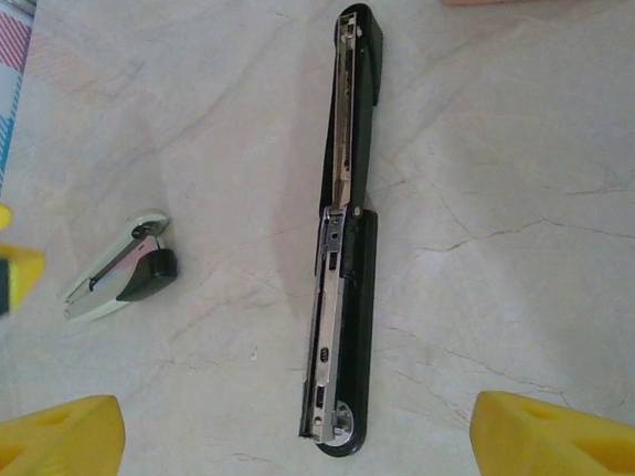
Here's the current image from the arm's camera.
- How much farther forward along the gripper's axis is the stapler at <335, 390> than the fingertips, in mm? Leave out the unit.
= 121
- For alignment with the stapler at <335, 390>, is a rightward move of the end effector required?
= yes
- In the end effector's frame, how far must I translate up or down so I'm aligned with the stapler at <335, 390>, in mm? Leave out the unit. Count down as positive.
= 108
